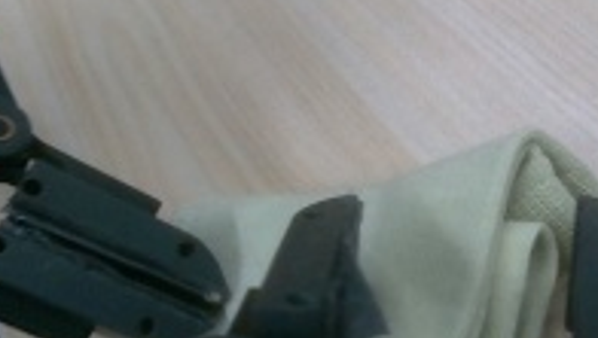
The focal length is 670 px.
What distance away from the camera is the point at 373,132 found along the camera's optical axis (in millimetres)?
163

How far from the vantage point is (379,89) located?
169 millimetres

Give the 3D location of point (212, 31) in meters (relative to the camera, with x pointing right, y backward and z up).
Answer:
(-0.024, -0.204, 0.040)

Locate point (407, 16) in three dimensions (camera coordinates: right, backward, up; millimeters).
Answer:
(29, -176, 40)

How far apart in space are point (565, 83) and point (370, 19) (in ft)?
0.188

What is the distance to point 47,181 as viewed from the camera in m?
0.124

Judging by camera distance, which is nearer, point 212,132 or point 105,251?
point 105,251

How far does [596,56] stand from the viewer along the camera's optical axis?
147 mm

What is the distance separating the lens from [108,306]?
0.401ft

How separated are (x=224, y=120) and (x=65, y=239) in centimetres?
7.0

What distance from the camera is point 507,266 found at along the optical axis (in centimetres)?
8.8

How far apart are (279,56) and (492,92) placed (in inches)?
2.47

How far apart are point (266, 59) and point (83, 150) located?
0.060 meters

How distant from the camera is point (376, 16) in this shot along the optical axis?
0.180 metres

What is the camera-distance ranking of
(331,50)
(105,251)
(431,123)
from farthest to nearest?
(331,50)
(431,123)
(105,251)

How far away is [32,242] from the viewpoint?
0.121m

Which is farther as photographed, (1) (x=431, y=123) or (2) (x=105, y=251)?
(1) (x=431, y=123)

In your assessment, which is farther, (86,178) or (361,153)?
(361,153)

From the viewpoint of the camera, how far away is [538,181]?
0.311 ft

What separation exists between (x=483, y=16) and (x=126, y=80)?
107 millimetres

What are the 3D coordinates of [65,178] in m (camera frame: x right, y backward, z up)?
(-0.040, -0.125, -0.002)

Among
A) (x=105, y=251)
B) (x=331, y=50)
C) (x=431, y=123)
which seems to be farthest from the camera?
(x=331, y=50)
